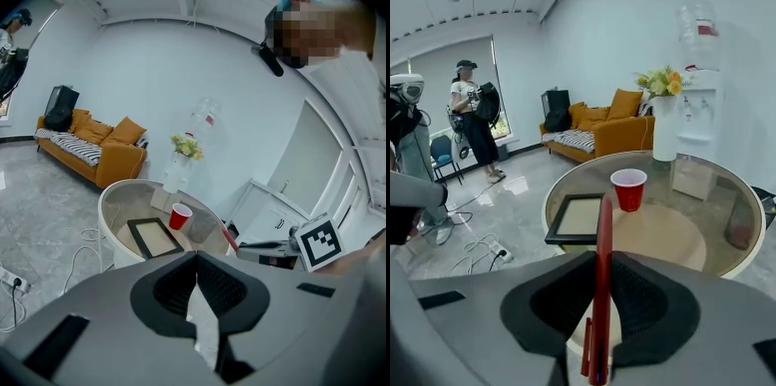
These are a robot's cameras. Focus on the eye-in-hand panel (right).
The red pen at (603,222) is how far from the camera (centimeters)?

Close to 13.3 cm.

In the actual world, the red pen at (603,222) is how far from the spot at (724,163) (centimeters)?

~126.6 cm

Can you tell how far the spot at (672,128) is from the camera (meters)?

Maybe 0.435 m.

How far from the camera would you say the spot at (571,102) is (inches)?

93.1 in, roughly.

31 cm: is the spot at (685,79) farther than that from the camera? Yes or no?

Yes

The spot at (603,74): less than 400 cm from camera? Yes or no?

Yes

